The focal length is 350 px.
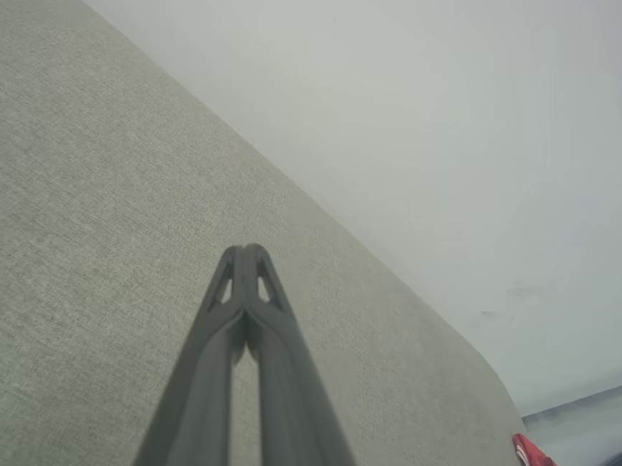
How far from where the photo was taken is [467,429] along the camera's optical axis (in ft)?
1.329

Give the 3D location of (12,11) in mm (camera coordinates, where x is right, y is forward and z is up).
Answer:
(-242, 248, 182)

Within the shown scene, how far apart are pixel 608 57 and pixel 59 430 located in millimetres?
793

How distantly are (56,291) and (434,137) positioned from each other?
24.83 inches

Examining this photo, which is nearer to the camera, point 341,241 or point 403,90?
point 341,241

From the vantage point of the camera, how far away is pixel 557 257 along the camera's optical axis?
800 mm

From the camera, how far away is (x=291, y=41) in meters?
0.561

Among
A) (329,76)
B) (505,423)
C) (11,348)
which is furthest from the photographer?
(329,76)

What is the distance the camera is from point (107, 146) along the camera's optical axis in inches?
9.33

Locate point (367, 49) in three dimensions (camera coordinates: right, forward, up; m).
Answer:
(0.090, 0.568, 0.291)

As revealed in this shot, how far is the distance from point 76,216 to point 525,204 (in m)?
0.768

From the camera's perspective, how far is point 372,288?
1.408 feet

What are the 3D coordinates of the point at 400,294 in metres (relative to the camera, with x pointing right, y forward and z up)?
(0.116, 0.482, -0.081)

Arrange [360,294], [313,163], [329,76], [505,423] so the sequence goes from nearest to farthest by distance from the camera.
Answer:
1. [360,294]
2. [505,423]
3. [329,76]
4. [313,163]

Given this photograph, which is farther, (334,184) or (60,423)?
(334,184)

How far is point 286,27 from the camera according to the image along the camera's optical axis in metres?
0.549

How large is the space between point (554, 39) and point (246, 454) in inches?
26.89

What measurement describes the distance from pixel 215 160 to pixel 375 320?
9.24 inches

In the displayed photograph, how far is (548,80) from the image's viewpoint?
593mm

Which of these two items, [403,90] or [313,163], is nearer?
[403,90]

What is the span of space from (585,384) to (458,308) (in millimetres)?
507

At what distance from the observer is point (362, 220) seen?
2.481 ft

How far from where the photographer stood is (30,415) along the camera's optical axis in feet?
0.430
